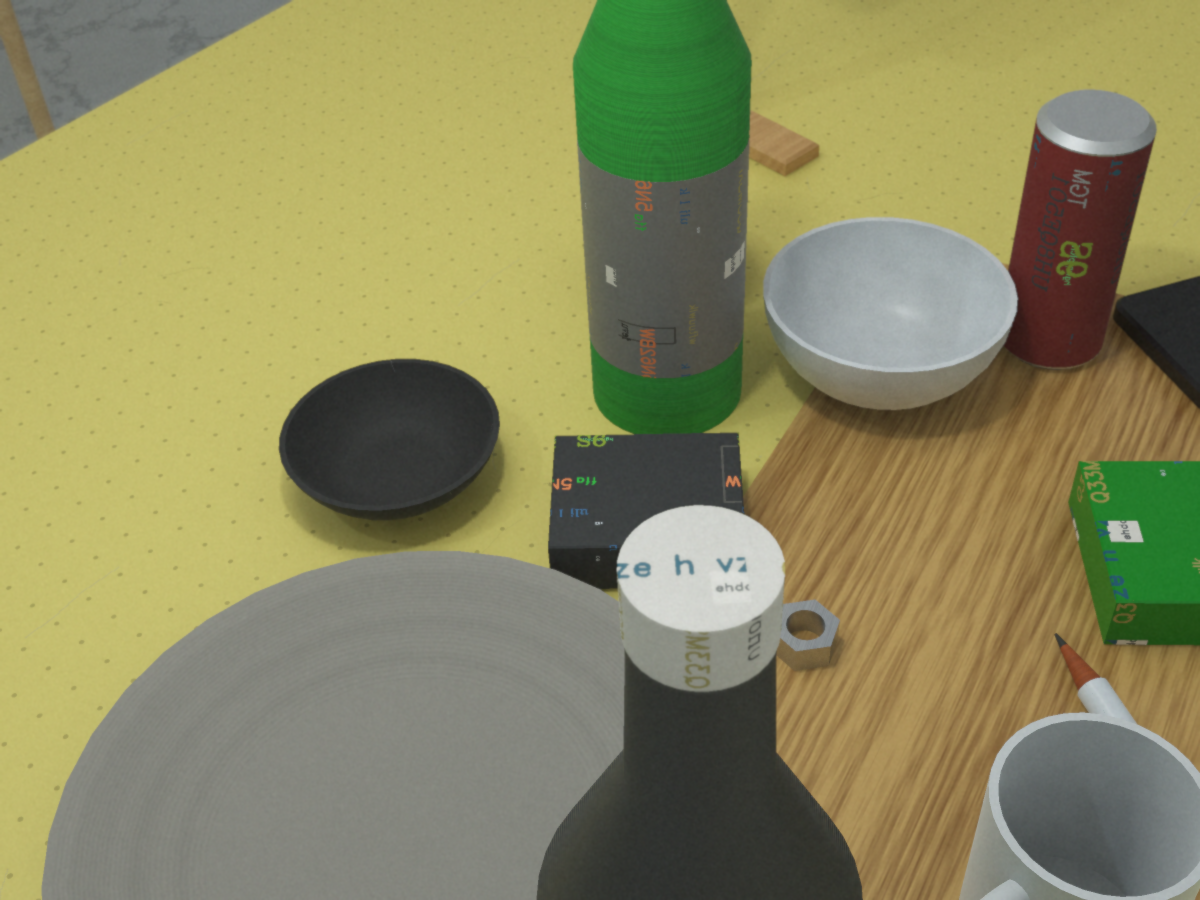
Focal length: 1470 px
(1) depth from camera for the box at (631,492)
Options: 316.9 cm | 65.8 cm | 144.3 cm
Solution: 65.8 cm
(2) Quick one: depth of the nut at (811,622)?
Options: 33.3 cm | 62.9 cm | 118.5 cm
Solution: 62.9 cm
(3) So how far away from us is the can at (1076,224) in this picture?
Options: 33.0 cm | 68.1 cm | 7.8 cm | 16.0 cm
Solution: 68.1 cm
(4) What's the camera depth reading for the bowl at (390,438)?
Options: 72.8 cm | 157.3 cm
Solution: 72.8 cm
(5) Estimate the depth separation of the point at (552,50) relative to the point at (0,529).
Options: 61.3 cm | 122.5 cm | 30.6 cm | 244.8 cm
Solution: 30.6 cm
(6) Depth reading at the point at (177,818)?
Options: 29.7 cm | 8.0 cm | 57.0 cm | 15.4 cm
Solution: 57.0 cm
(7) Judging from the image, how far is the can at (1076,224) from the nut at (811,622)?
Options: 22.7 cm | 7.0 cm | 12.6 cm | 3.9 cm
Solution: 22.7 cm
